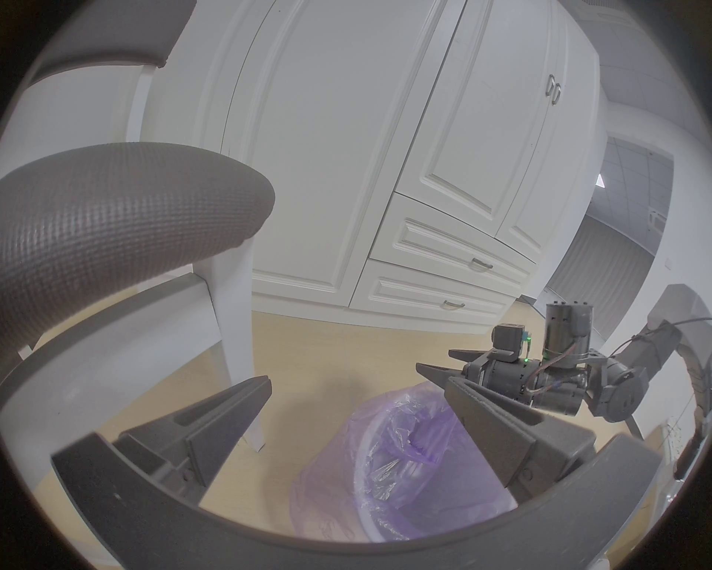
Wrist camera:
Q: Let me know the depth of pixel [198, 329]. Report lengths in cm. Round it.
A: Approximately 8 cm.
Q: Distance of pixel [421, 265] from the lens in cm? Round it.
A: Approximately 55 cm.
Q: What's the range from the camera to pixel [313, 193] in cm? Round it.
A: Approximately 40 cm.
